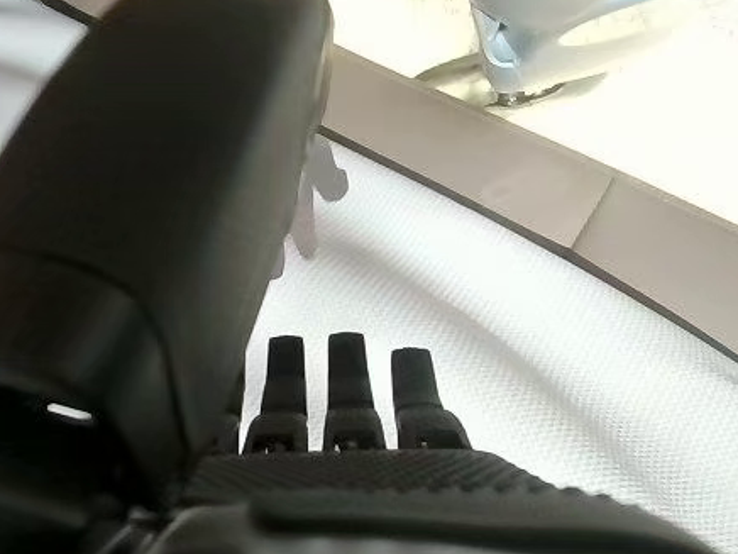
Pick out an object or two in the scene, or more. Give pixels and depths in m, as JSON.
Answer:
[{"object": "white sheet", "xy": [589, 361], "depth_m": 0.372}]

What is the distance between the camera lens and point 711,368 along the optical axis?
0.37 m

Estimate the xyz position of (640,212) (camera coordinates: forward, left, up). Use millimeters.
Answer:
(402, -184, 43)

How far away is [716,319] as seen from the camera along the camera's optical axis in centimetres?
37.9

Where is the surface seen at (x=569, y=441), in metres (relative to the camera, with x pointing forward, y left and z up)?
(0.341, -0.124, -0.104)

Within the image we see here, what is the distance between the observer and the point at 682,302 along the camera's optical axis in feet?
1.26

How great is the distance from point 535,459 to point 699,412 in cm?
11.5

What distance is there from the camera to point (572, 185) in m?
0.41

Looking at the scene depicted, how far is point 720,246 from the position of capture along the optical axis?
39.4 cm

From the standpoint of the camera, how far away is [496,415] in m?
0.34

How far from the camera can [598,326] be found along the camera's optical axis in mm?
380

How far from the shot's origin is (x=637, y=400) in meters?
0.36

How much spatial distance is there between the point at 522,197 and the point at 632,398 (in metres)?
0.16
